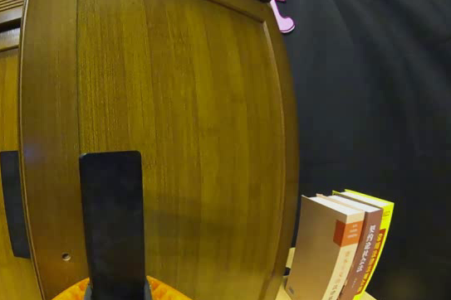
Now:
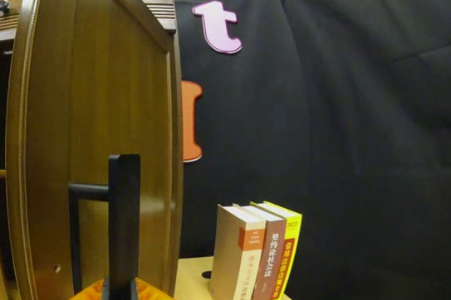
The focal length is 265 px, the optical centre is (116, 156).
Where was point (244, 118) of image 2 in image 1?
[307, 102]
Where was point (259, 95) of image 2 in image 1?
[318, 76]
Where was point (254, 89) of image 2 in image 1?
[313, 69]
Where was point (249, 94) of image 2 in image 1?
[309, 76]
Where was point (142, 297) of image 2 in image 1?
on the gripper
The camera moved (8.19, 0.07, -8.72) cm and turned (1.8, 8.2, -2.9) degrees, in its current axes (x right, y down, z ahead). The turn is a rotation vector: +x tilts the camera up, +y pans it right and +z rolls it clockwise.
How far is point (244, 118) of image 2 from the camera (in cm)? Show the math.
Same point in image 1: (307, 102)
Lens distortion: too large to triangulate
Estimated depth ~ 95.0 cm
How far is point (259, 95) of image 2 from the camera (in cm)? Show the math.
Same point in image 1: (318, 76)
Lens distortion: too large to triangulate
Estimated depth ~ 94.3 cm
